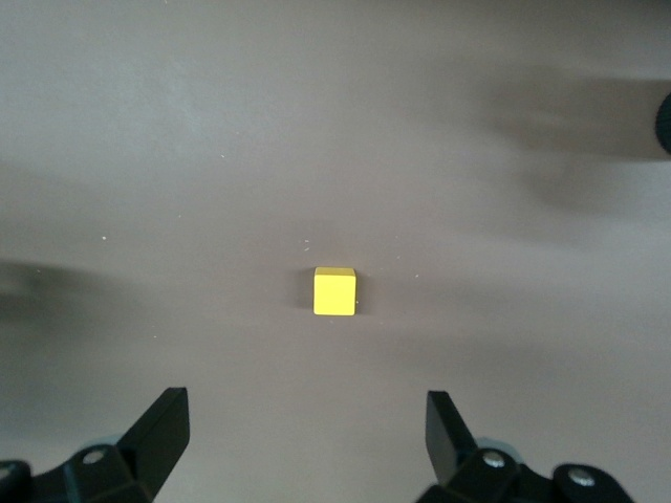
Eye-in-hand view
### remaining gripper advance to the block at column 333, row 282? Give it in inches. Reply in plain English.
Projected onto the approach axis, the distance from the fingertips to the block at column 333, row 282 comes to 12.7 in.

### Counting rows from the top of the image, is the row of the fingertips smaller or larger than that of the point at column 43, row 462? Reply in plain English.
The row number is smaller for the fingertips.

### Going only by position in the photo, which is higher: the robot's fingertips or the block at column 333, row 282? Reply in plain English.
In the photo, the block at column 333, row 282 appears higher than the robot's fingertips.

